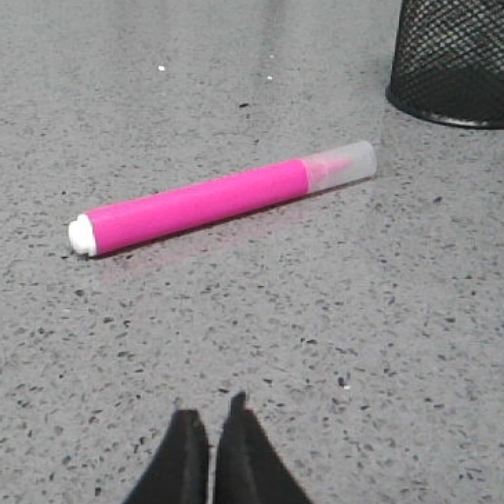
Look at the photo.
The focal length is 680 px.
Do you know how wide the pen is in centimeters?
1.6 cm

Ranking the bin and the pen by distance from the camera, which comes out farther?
The bin

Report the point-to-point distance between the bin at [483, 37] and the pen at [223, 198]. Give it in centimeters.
15.9 cm

